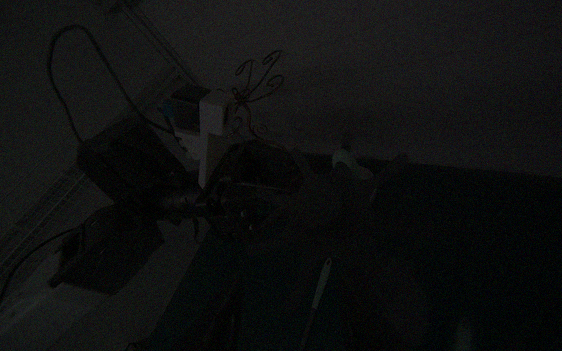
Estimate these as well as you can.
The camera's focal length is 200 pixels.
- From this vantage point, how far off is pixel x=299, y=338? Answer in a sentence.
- The depth is 0.43 metres.
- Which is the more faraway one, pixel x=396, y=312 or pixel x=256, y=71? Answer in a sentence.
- I think pixel x=256, y=71.
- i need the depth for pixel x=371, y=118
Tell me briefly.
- 0.50 metres, roughly.
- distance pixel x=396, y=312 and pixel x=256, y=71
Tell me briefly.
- 0.59 metres
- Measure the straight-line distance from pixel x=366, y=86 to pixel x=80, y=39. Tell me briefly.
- Estimated: 0.66 metres.
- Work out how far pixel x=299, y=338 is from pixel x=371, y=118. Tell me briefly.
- About 0.50 metres, straight-line.
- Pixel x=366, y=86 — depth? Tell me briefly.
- Around 0.43 metres.
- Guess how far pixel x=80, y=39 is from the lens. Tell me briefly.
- Close to 0.46 metres.
